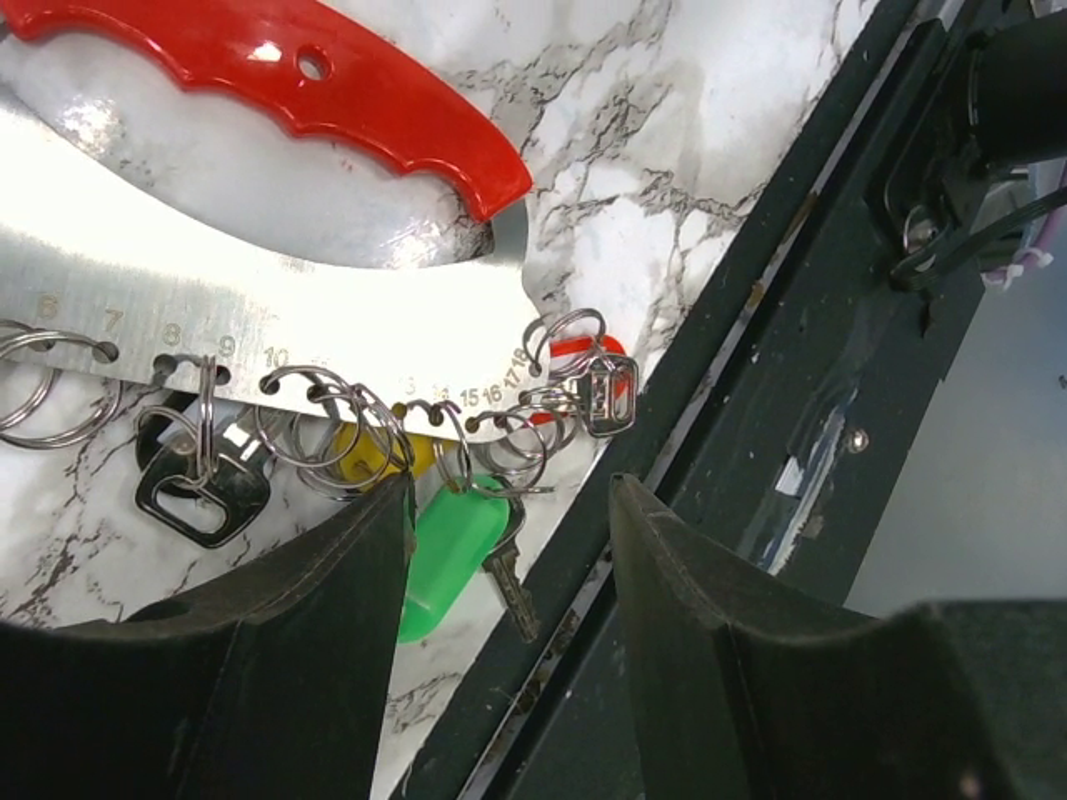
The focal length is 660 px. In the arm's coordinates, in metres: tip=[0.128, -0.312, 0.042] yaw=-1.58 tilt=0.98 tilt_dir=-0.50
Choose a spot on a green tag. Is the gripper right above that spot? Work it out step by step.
Green tag: pixel (460, 525)
Going straight down, the gripper lands at: (453, 475)
Gap right in the image ≈ 0.000 m
Gap up in the image ≈ -0.012 m
Image right, in the arm's axes = (cos(yaw), sin(yaw)) = (cos(-1.58), sin(-1.58)) = (-0.009, -1.000)
Image up, in the arm's axes = (-sin(yaw), cos(yaw)) = (1.000, -0.009)
Move = gap right * image right + gap up * image up = 0.000 * (-0.009, -1.000) + (-0.012) * (1.000, -0.009) = (-0.012, 0.000) m
Goal = tip + move = (0.128, -0.312) + (-0.012, 0.000) = (0.116, -0.312) m
Distance to move = sqrt((-0.012)^2 + 0.000^2) = 0.012 m
Lined up (within 0.02 m)? 0.012 < 0.02, so yes
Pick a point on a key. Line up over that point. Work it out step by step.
Key: pixel (502, 559)
Going straight down, the gripper lands at: (453, 475)
Gap right in the image ≈ 0.017 m
Gap up in the image ≈ -0.026 m
Image right, in the arm's axes = (cos(yaw), sin(yaw)) = (cos(-1.58), sin(-1.58)) = (-0.009, -1.000)
Image up, in the arm's axes = (-sin(yaw), cos(yaw)) = (1.000, -0.009)
Move = gap right * image right + gap up * image up = 0.017 * (-0.009, -1.000) + (-0.026) * (1.000, -0.009) = (-0.026, -0.017) m
Goal = tip + move = (0.128, -0.312) + (-0.026, -0.017) = (0.102, -0.329) m
Distance to move = sqrt((-0.026)^2 + (-0.017)^2) = 0.031 m
Already lined up (within 0.02 m)? 0.031 >= 0.02, so no
